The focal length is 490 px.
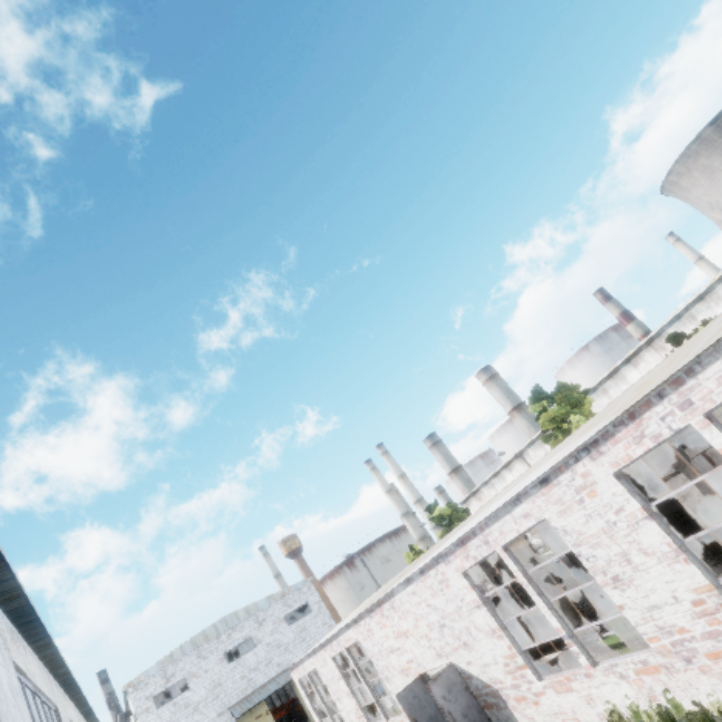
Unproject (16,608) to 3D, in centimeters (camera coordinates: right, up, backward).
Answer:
(-584, -421, -767)

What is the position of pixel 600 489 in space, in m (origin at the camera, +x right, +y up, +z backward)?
(4.64, -2.57, -9.66)

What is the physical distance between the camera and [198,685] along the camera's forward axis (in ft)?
128

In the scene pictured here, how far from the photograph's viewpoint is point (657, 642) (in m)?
9.39

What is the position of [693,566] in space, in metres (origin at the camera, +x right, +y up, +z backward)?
(5.80, -3.67, -8.63)

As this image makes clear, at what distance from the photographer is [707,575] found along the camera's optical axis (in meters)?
8.55

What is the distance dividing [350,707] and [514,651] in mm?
12918

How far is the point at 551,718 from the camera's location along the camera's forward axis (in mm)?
11930

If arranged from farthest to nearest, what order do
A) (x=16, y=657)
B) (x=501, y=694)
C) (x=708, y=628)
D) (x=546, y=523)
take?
(x=546, y=523) → (x=501, y=694) → (x=708, y=628) → (x=16, y=657)

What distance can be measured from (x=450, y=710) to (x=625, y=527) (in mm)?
8475

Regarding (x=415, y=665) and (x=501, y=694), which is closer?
(x=501, y=694)

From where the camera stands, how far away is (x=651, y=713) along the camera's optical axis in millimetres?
9227

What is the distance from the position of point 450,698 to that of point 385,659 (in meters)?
4.40

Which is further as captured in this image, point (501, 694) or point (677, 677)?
point (501, 694)

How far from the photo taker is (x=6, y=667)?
601 cm

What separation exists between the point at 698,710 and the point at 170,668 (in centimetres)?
4271

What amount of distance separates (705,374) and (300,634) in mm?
46436

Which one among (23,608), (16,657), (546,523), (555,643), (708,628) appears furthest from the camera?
(546,523)

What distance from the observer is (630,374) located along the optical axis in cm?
4269

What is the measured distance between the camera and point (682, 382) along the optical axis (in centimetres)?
822

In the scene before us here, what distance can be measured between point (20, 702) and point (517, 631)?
24632mm

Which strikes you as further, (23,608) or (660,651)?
(660,651)

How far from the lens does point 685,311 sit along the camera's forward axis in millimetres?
38744
